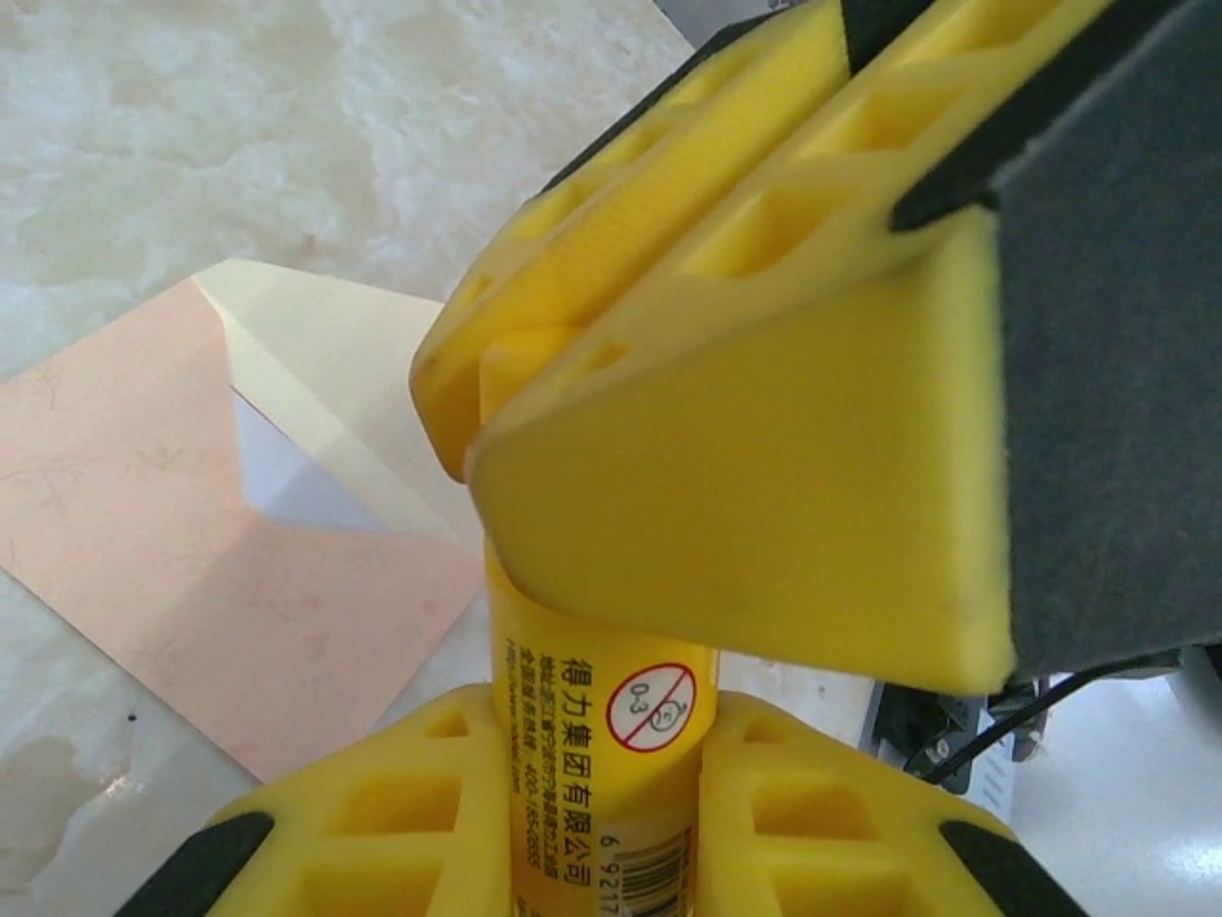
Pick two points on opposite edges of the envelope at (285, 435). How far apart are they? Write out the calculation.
Actual span ≈ 17.7 cm
Opposite edges: (108, 652), (398, 297)
Apparent span = √((398 − 108)² + (652 − 297)²) = 458 px
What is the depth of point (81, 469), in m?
0.237
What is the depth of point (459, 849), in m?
0.061
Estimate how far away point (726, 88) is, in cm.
7.7
